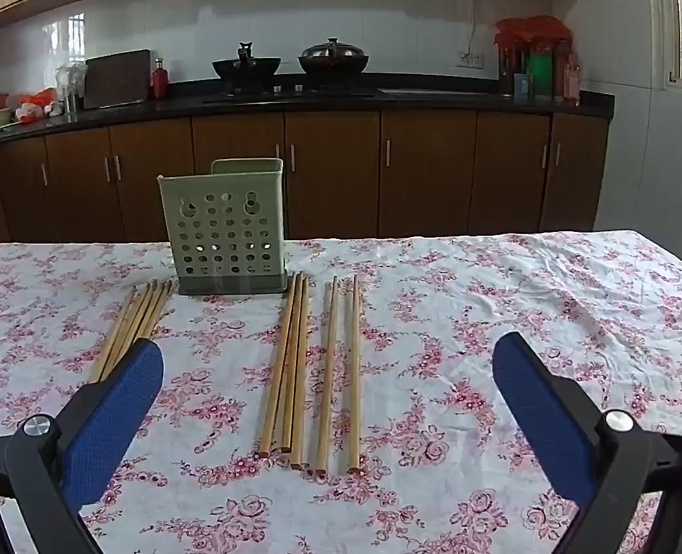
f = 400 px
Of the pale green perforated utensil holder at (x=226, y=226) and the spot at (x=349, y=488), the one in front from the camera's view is the spot at (x=349, y=488).
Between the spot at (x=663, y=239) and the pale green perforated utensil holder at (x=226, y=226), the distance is 1.668 m.
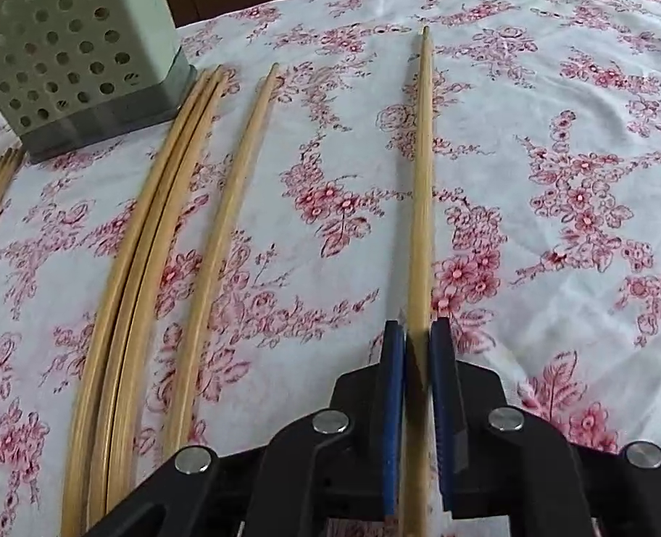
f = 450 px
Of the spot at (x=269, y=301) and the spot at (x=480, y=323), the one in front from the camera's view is the spot at (x=480, y=323).
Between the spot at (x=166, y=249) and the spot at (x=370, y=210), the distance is 0.082 m.
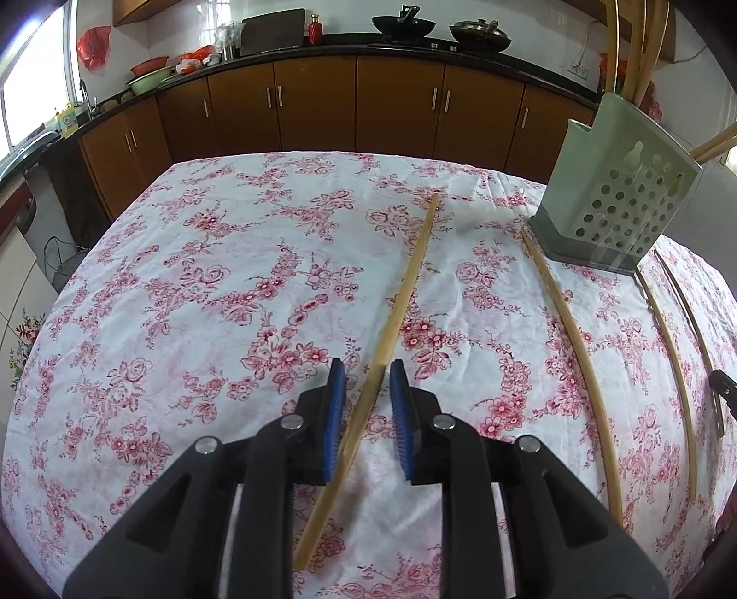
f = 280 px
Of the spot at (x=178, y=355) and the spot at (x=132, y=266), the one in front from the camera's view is the spot at (x=178, y=355).
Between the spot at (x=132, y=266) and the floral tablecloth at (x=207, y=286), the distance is 0.088 m.
